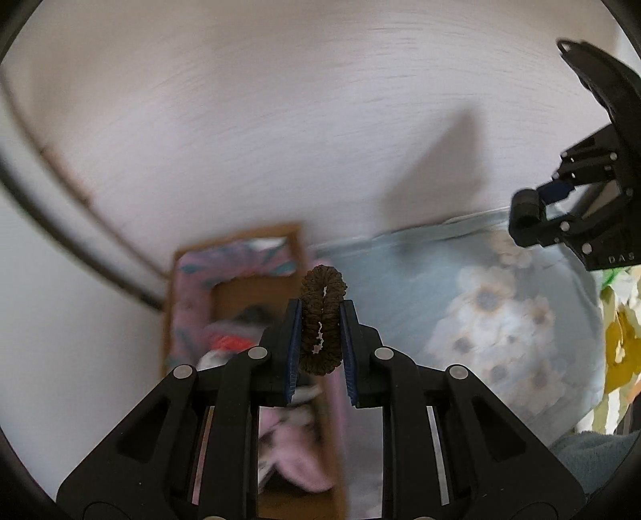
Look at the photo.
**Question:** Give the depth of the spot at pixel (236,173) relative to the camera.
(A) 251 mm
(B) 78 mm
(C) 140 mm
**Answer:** (A) 251 mm

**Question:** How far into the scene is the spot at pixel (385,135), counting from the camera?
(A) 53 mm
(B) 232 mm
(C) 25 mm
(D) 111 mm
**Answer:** (B) 232 mm

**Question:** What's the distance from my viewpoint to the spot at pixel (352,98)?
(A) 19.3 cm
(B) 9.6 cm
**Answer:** (A) 19.3 cm

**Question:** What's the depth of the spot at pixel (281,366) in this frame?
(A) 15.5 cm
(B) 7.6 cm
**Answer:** (B) 7.6 cm

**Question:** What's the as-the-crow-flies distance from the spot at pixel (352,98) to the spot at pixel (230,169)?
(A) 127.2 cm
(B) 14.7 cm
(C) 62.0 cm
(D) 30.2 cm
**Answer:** (B) 14.7 cm

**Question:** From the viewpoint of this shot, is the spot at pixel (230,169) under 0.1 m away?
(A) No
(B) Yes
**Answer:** (A) No

